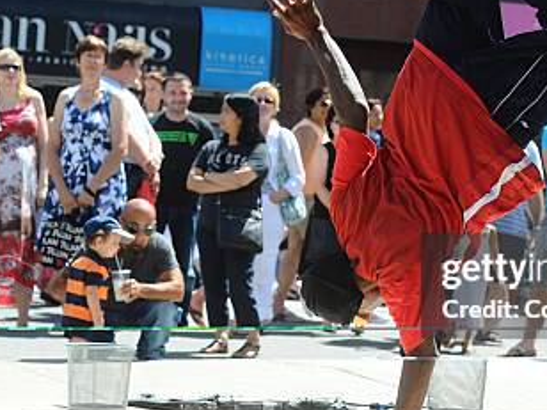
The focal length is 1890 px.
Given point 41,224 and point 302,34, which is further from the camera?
point 41,224

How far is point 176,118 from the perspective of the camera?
511 inches

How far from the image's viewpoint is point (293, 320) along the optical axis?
48.0 feet

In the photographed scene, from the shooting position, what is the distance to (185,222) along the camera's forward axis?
12634 millimetres

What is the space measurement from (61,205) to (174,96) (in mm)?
1754

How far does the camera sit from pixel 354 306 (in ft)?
22.8

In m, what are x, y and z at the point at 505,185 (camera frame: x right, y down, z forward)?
(0.88, -0.07, 7.16)

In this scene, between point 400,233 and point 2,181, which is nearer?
point 400,233

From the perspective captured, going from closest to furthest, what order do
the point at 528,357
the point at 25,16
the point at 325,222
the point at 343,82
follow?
the point at 343,82 → the point at 528,357 → the point at 325,222 → the point at 25,16

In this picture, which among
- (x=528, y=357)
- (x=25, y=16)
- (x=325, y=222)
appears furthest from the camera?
(x=25, y=16)

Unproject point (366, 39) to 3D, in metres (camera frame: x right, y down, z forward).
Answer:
(1.38, -2.44, 27.84)

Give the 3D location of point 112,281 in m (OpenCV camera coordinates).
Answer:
(-0.87, 0.42, 10.31)

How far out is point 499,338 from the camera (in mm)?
7983

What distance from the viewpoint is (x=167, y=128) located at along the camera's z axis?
12.9 metres

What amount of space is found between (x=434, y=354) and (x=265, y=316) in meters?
5.22

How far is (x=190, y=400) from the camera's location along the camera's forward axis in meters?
8.52

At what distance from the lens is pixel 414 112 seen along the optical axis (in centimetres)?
708

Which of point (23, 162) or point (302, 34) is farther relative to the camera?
point (23, 162)

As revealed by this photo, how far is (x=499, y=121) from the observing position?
710 centimetres

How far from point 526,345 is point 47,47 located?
61.2 ft

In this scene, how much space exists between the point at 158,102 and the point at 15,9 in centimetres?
1202

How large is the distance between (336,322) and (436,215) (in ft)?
1.83

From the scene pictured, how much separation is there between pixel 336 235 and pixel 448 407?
1.64 m
